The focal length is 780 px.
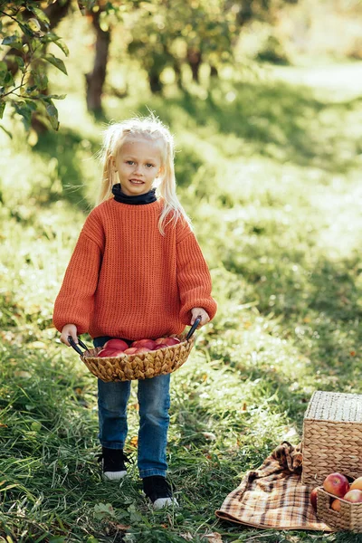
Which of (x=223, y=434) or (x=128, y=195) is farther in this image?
(x=223, y=434)

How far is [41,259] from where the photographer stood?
6375mm

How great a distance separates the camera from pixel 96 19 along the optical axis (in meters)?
10.0

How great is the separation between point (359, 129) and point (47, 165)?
8.62 metres

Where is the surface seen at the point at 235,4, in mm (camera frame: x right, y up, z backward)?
(1383, 6732, -19719)

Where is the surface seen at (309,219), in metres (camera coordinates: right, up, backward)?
(1.42, 0.57, -8.60)

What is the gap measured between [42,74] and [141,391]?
62.1 inches

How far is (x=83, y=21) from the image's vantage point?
1452cm

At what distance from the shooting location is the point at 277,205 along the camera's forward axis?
902cm

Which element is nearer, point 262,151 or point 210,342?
point 210,342

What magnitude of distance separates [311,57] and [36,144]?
45907 mm

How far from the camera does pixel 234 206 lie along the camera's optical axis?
28.4ft

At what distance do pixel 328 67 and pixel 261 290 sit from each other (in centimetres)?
3696

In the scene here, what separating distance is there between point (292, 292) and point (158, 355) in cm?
356

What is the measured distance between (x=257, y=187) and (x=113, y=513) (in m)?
6.51

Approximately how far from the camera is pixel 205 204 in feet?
27.9

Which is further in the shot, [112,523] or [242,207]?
[242,207]

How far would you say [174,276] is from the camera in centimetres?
350

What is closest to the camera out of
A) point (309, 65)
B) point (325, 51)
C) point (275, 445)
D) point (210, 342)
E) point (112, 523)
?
point (112, 523)

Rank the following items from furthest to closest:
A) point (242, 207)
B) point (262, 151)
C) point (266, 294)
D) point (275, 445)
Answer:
1. point (262, 151)
2. point (242, 207)
3. point (266, 294)
4. point (275, 445)

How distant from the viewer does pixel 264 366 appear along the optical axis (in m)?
5.05

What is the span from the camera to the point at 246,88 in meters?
19.3

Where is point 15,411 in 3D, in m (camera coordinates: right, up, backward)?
(-0.85, -0.72, -4.00)
